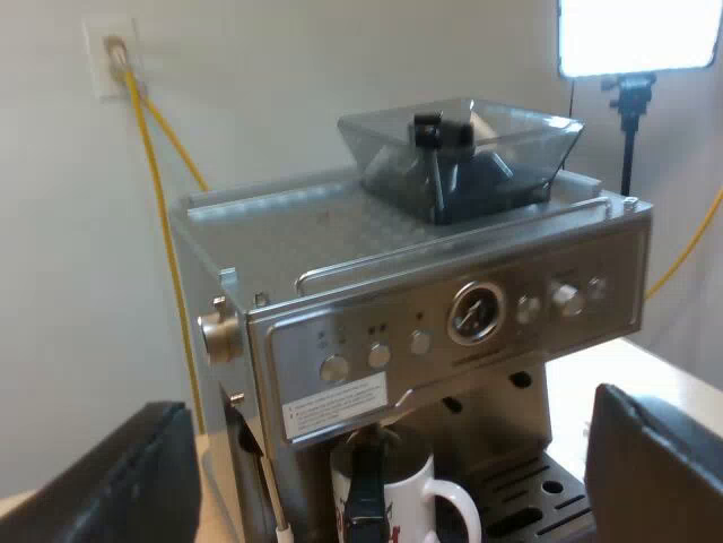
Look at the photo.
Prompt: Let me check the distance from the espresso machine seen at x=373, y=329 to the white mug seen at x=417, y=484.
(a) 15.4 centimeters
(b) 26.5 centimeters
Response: a

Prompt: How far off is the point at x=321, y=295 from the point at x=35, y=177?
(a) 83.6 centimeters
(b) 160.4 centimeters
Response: a

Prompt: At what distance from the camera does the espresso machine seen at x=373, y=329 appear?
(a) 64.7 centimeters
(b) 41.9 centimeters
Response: b

